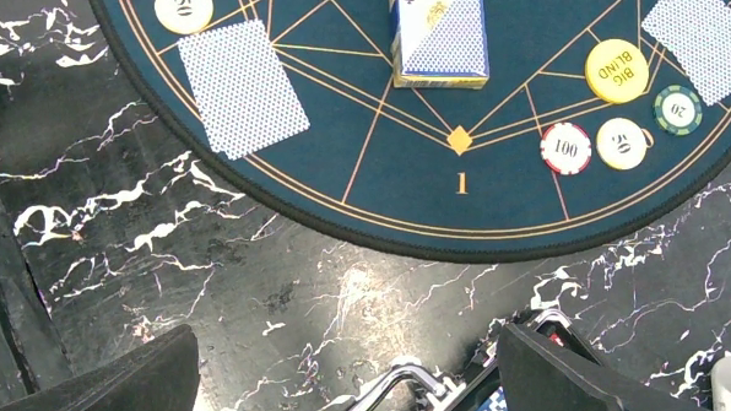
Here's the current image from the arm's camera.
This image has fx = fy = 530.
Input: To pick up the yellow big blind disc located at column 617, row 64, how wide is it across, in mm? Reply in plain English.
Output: 51 millimetres, roughly.
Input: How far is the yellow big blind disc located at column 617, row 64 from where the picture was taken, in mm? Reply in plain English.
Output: 409 millimetres from the camera.
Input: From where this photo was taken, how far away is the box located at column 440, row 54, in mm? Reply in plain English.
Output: It's about 375 millimetres away.
